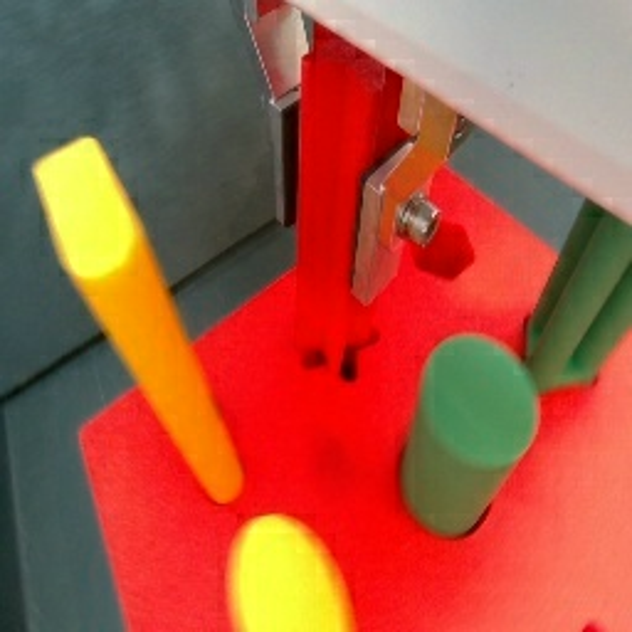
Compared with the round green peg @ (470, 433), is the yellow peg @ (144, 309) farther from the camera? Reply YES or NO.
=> NO
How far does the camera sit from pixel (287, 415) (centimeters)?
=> about 16.9 cm
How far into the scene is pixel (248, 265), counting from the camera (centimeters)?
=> about 28.1 cm
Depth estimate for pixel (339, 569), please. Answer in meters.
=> about 0.139 m
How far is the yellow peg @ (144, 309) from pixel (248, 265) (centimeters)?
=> about 19.8 cm
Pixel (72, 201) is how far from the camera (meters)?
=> about 0.083 m
